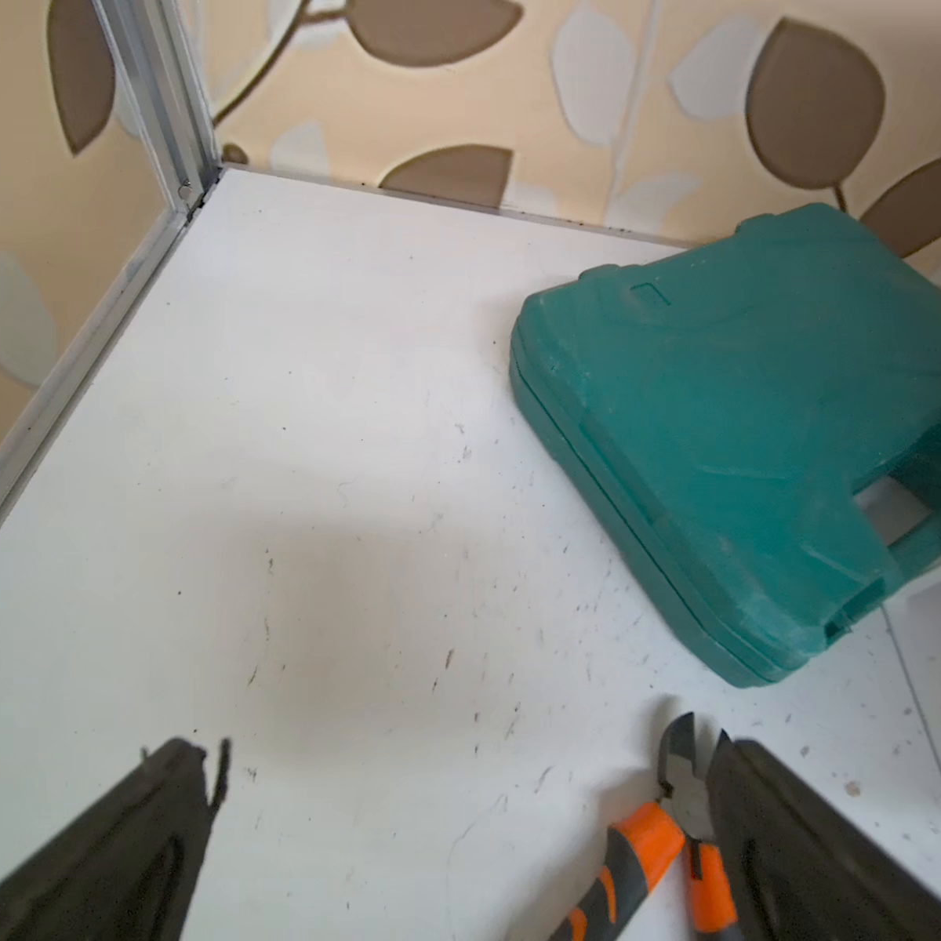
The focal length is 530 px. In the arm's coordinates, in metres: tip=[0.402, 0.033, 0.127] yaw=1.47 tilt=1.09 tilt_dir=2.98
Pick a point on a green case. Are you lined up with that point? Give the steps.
Green case: at (750, 374)
Where the gripper would land if lowered straight down: (427, 817)
Gap right in the image ≈ 0.141 m
Gap up in the image ≈ 0.161 m
Image right, in the arm's axes = (cos(yaw), sin(yaw)) = (cos(1.47), sin(1.47)) = (0.101, 0.995)
Image up, in the arm's axes = (-sin(yaw), cos(yaw)) = (-0.995, 0.101)
Move = gap right × image right + gap up × image up = 0.141 × (0.101, 0.995) + 0.161 × (-0.995, 0.101) = (-0.146, 0.157) m
New position = tip + move = (0.402, 0.033) + (-0.146, 0.157) = (0.256, 0.190) m
Length of the move = √((-0.146)² + 0.157²) = 0.214 m
Lined up (within 0.02 m)? 0.214 ≥ 0.02, so no
